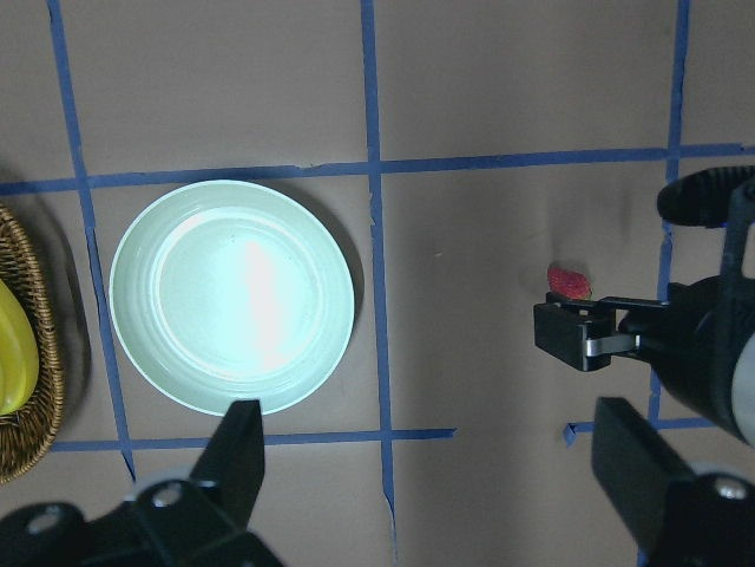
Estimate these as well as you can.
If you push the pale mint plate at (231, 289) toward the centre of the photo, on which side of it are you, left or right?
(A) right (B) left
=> B
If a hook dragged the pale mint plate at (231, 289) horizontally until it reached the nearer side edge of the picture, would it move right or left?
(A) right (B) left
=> B
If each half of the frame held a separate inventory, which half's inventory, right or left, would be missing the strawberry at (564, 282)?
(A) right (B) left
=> B
